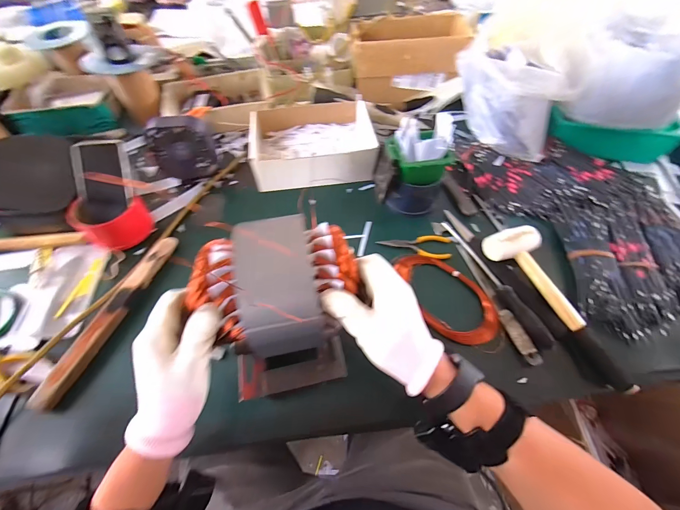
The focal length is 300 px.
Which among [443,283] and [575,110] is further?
[575,110]

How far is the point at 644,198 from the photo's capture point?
55.6cm

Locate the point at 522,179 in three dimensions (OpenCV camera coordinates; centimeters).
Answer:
(35.5, -14.5, 58.1)

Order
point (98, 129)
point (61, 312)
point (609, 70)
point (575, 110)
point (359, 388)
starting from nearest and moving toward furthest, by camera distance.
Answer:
point (359, 388)
point (61, 312)
point (609, 70)
point (575, 110)
point (98, 129)

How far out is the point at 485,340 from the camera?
0.426 m

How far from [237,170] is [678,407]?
1.164m

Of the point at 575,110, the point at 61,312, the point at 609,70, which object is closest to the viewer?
the point at 61,312

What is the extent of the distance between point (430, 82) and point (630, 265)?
0.571 meters

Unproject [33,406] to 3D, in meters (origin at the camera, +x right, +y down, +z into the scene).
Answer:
(-0.376, 0.186, 0.368)

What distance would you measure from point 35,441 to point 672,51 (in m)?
1.088

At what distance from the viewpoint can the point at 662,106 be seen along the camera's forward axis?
54.7 centimetres

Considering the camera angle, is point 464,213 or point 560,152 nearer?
point 464,213

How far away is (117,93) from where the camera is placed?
695 mm

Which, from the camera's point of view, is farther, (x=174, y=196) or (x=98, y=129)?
(x=98, y=129)

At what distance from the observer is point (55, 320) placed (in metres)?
0.440

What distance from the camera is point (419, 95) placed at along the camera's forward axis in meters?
0.746

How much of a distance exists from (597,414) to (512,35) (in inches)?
42.80

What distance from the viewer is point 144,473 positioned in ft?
0.849

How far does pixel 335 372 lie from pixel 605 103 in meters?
0.699

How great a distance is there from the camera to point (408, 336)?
278 mm

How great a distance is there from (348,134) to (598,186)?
0.505m

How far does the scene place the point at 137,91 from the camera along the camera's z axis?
0.700 meters

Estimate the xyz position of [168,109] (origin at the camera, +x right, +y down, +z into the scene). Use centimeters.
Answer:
(-39.5, -33.5, 68.9)
